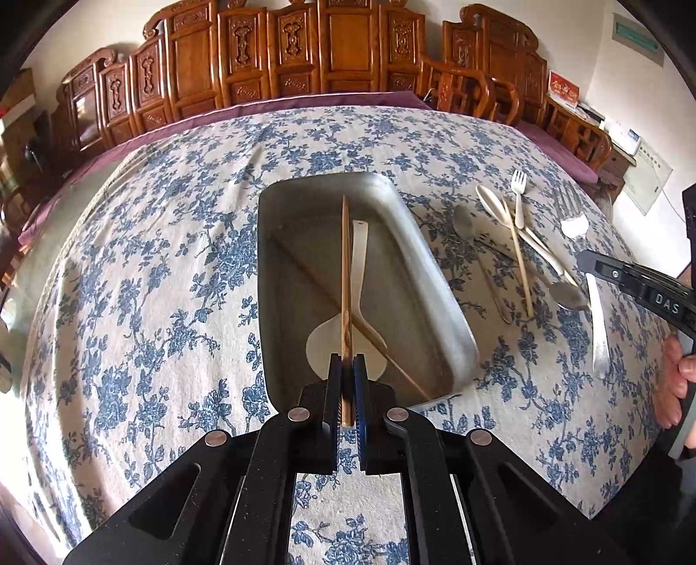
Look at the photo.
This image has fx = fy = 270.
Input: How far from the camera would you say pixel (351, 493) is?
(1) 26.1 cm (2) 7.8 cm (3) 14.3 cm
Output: 3
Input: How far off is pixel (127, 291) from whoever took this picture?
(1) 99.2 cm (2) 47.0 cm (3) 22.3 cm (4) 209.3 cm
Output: 3
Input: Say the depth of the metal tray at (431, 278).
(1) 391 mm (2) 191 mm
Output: 2
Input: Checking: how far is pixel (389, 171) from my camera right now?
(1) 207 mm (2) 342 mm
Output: 2
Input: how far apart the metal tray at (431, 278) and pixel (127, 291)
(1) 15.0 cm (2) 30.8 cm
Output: 2
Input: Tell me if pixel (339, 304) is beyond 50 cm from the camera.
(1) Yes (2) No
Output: 2
